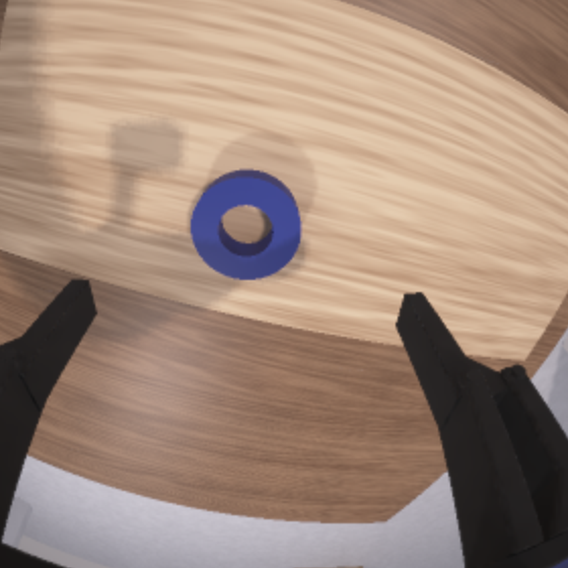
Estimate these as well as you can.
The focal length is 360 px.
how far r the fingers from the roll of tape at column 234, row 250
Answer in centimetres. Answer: approximately 10.2cm
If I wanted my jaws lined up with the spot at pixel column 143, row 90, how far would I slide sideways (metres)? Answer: left by 0.066m
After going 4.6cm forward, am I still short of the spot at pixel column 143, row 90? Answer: yes
